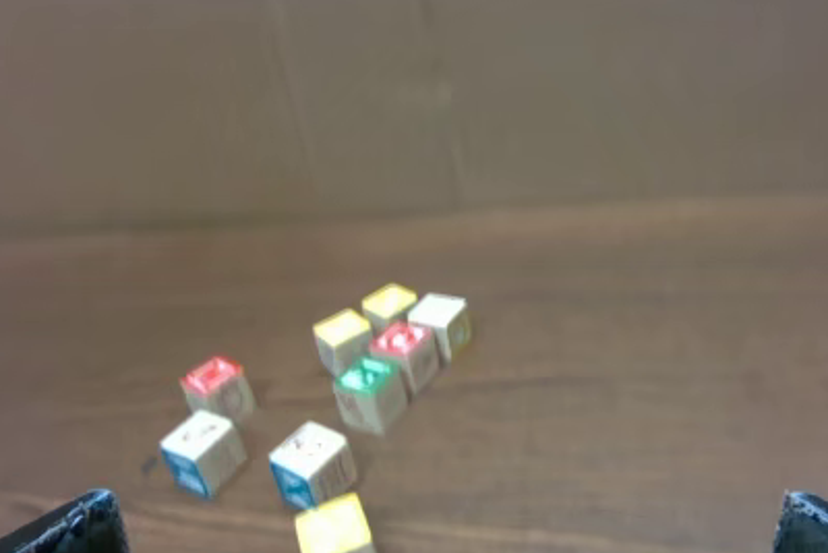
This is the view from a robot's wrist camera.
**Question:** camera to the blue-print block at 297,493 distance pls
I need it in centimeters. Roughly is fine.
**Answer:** I'd say 34 cm.

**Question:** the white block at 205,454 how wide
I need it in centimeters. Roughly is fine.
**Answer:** Looks like 4 cm.

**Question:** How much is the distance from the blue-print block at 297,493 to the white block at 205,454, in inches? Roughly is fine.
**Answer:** Around 2 in.

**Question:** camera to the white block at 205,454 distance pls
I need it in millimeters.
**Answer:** Its depth is about 356 mm.

